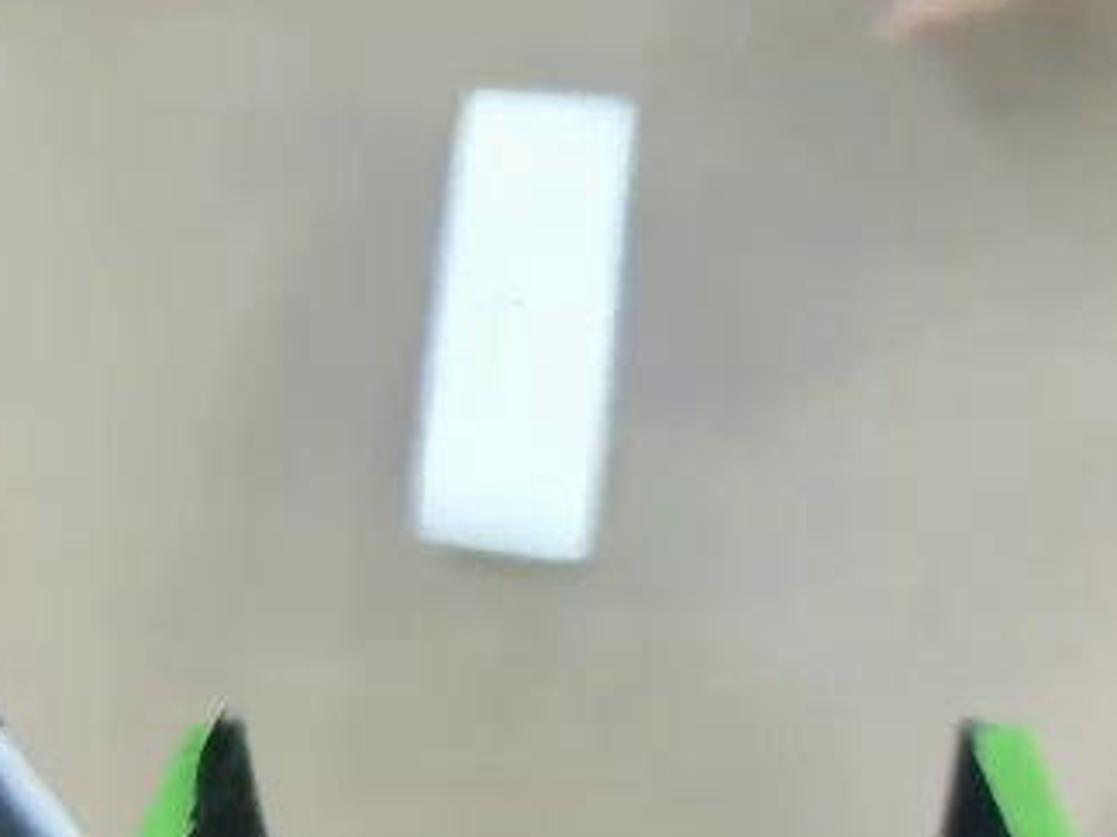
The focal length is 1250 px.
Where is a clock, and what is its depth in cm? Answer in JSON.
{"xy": [522, 318], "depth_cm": 34.0}
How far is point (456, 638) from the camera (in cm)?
40.2
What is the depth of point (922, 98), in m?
0.42
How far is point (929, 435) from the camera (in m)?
0.41
